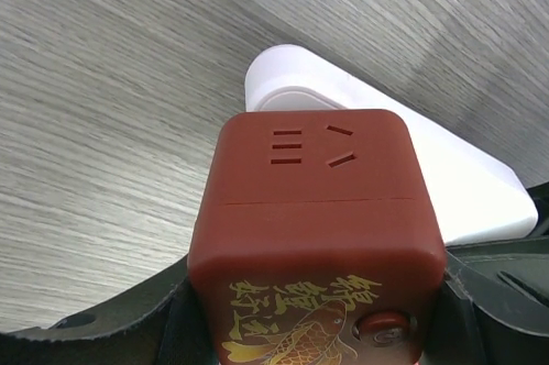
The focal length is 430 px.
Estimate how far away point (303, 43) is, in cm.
18.5
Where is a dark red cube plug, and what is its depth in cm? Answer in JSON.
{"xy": [311, 236], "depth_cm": 9.2}
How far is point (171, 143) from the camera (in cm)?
18.0
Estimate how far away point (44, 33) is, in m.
0.15
